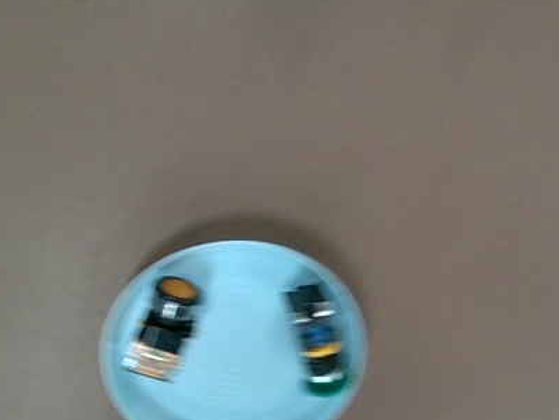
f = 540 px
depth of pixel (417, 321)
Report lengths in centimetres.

41.0 centimetres, roughly.

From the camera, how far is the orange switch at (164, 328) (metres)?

It's roughly 0.359 metres from the lens.

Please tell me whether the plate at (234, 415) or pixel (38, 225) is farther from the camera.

The plate at (234, 415) is further away.

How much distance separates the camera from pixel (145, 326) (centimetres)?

It's roughly 36.1 centimetres from the lens.

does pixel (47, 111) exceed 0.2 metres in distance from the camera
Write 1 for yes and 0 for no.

1

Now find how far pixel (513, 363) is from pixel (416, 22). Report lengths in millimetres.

I get 281 millimetres.

